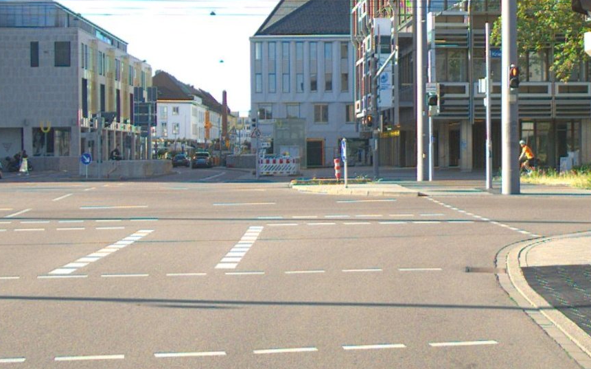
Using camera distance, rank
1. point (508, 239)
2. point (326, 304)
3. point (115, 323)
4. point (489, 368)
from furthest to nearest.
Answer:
point (508, 239)
point (326, 304)
point (115, 323)
point (489, 368)

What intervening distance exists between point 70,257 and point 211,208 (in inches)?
402

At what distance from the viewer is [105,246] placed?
1678 centimetres

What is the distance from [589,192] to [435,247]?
14.6 meters

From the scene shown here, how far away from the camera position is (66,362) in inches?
309

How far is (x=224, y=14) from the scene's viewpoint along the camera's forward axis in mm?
37151

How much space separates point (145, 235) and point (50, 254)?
10.2 feet

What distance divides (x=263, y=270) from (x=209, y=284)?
1.43m

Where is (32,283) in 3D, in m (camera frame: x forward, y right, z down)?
(12.16, -2.80, 1.00)

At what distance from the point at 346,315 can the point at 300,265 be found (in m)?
3.82

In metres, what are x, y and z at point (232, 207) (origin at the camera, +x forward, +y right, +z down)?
(25.10, -1.42, 0.49)

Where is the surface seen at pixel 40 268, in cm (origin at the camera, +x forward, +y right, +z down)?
(1362, -305, 95)

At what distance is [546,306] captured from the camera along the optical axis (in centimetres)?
1033

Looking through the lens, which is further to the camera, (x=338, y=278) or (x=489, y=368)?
(x=338, y=278)

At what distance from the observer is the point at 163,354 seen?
26.9ft

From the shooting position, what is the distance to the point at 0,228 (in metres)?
20.1

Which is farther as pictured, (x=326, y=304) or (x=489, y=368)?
(x=326, y=304)

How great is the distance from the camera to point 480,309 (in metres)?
10.2

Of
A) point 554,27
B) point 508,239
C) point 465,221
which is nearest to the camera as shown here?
point 508,239

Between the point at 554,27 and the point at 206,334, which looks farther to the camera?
the point at 554,27

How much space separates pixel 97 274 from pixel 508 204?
555 inches

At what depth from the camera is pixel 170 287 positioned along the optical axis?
11795 mm

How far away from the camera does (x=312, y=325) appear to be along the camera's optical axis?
9324mm
